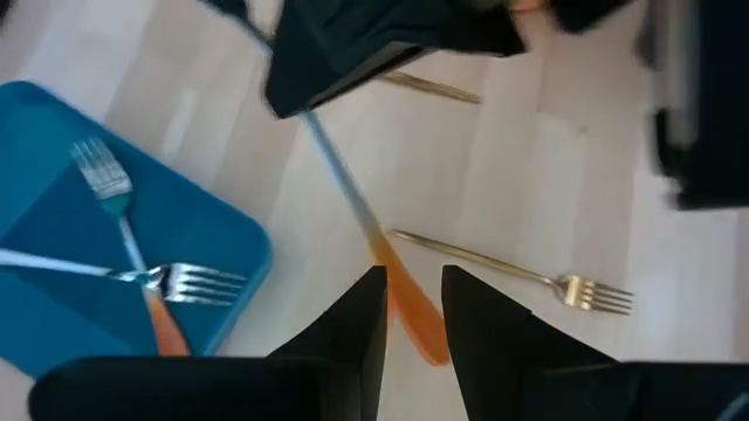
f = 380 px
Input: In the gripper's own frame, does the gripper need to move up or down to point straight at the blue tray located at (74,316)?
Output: Down.
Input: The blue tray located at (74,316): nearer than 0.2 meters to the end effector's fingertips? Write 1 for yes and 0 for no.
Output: 0
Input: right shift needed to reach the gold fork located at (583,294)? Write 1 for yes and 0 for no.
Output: 1
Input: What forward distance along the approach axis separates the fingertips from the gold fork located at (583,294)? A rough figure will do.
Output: Around 0.16 meters.
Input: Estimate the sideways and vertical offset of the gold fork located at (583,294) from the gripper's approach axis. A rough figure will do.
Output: Right by 0.15 meters, down by 0.10 meters.
